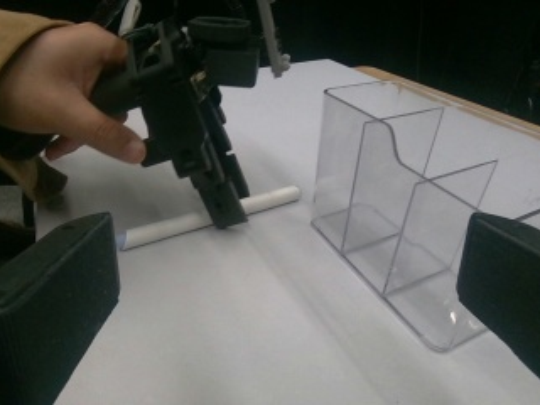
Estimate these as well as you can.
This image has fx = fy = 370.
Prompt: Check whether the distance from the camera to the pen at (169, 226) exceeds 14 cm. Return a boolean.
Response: true

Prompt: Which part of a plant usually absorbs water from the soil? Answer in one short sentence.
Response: The roots absorb water from the soil.

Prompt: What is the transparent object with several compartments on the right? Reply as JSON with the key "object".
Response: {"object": "desk organizer"}

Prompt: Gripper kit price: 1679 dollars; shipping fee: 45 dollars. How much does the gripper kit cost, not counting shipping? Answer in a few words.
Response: 1679 dollars

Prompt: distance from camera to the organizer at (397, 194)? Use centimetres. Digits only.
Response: 18.6

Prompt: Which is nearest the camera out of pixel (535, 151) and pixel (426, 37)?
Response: pixel (535, 151)

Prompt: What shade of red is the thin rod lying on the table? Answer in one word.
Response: White

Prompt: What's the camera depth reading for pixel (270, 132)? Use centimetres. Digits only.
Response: 42.2

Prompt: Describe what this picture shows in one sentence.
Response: A hand holds a black gripper device over a white pen-like stick on a white table, next to a clear divided organizer.

